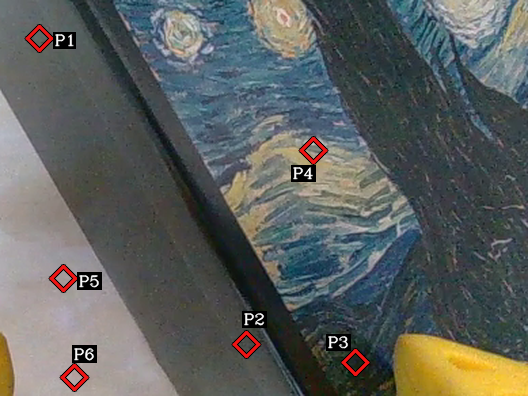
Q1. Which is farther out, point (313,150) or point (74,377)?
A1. point (74,377)

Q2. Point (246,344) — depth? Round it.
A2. 3 inches

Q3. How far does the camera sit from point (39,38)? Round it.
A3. 4 inches

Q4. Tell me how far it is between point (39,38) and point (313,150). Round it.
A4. 2 inches

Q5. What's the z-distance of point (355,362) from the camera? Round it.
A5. 4 inches

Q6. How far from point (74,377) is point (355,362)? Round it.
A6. 4 inches

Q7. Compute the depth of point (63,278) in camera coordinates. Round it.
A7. 6 inches

